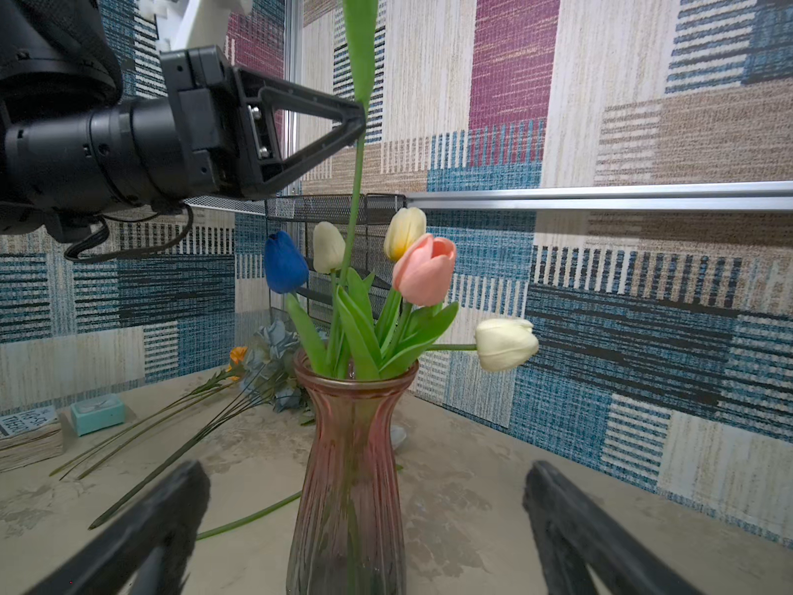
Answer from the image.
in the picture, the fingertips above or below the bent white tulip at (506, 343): below
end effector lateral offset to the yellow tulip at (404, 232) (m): right: 0.035
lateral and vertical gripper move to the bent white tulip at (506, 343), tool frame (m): right: 0.100 and down: 0.046
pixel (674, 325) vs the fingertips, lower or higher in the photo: higher
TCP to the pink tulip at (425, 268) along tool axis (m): 0.107
